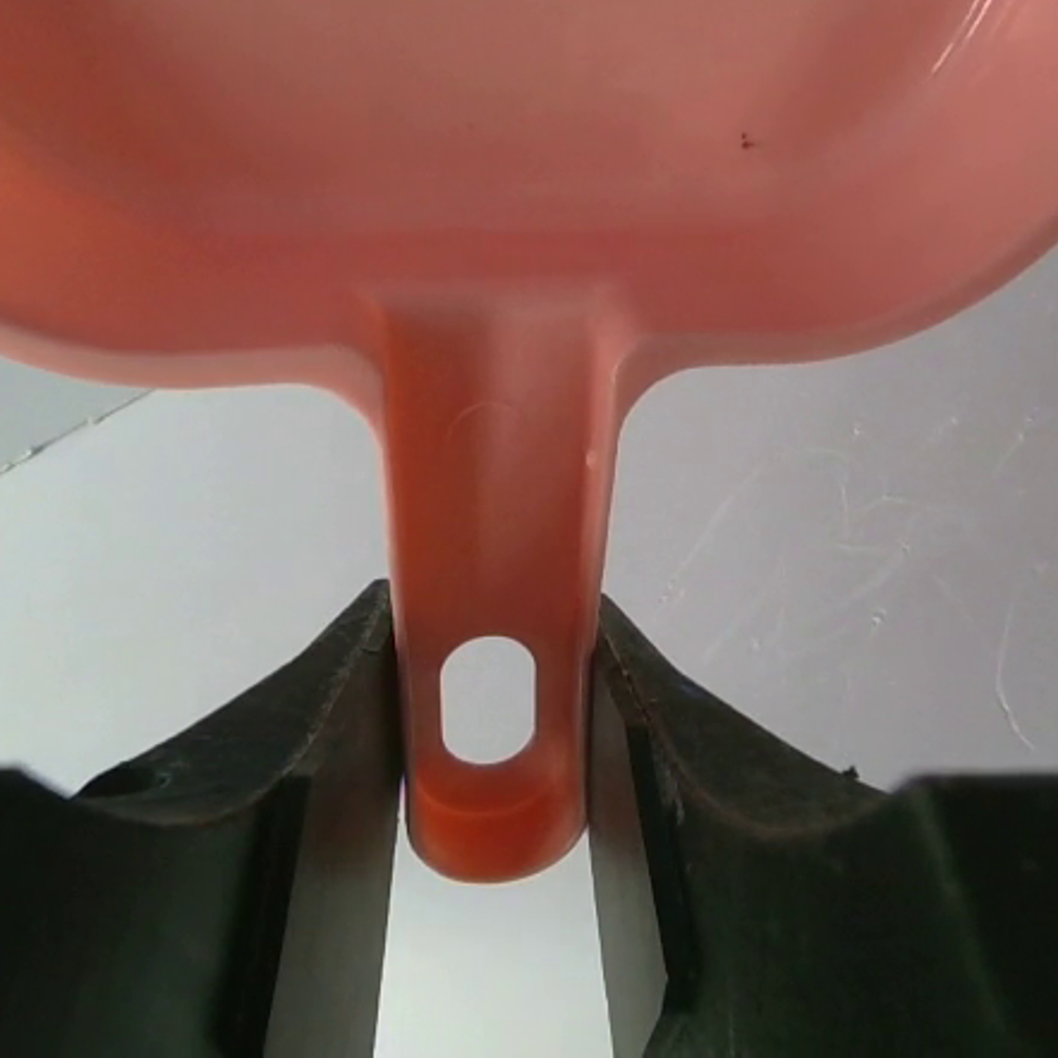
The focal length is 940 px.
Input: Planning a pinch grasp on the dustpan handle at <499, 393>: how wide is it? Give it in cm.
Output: 2.5 cm
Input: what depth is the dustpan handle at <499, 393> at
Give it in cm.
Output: 10.3 cm
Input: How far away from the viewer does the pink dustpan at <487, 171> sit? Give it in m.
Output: 0.117 m
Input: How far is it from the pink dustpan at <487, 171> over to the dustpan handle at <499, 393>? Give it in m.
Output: 0.032 m
